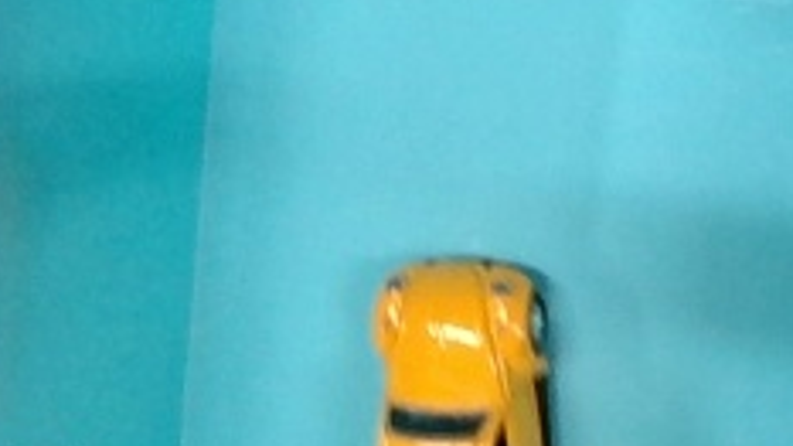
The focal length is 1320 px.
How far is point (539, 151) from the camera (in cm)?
37.4
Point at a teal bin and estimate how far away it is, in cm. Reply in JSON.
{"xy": [280, 56], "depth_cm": 39.3}
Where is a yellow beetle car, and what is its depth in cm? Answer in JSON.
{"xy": [461, 321], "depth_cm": 36.3}
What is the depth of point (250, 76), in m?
0.396
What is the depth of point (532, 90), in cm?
37.2
